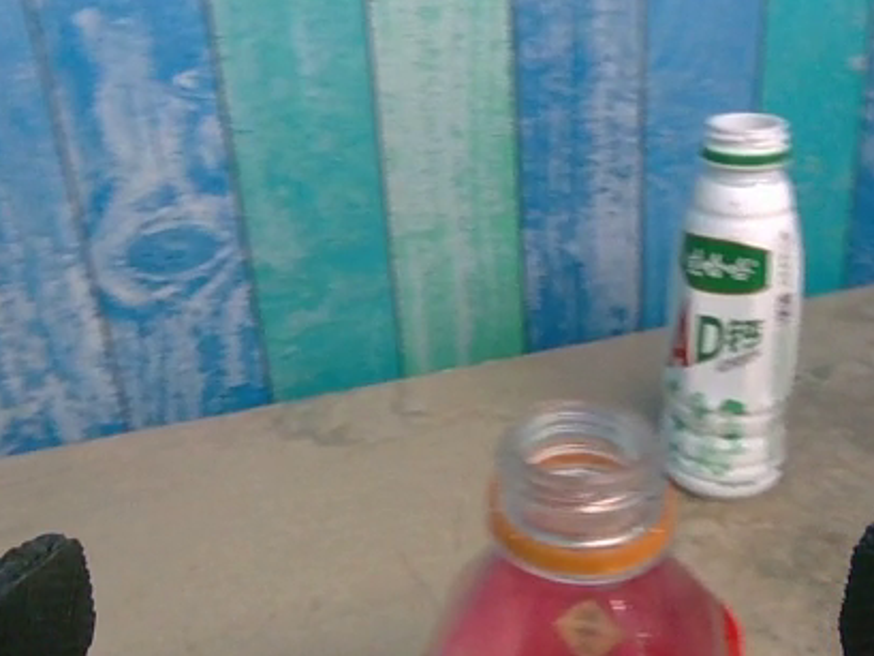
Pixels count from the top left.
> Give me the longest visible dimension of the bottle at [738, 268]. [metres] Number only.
0.198
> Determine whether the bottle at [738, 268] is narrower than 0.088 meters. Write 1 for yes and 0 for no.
1
